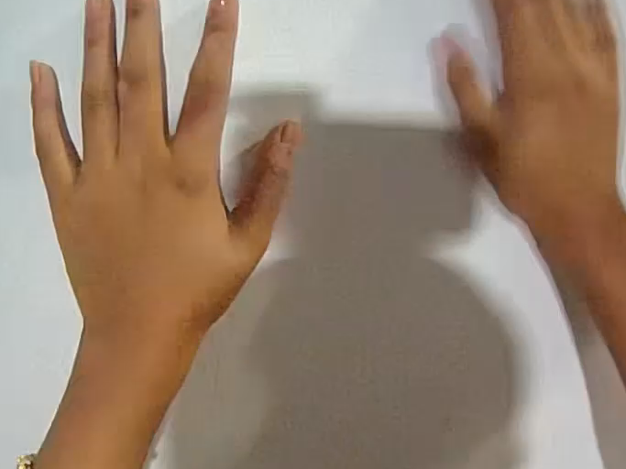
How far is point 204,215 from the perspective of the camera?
235 millimetres

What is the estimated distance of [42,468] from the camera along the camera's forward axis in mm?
213

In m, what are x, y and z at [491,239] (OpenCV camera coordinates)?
(0.094, 0.001, 0.287)

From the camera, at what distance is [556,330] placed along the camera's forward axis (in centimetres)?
31.3

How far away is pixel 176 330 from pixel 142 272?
0.03 m

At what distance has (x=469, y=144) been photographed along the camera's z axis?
273 millimetres

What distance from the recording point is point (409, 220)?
0.28 m

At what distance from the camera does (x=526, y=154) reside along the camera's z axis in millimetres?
246

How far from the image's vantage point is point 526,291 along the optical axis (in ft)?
0.98

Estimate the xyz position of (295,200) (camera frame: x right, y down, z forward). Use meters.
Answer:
(-0.008, -0.016, 0.268)

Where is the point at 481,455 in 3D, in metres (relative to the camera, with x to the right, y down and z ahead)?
(0.113, 0.142, 0.339)

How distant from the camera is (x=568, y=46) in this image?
0.24 m

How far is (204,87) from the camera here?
9.06 inches

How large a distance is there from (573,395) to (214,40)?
304 millimetres
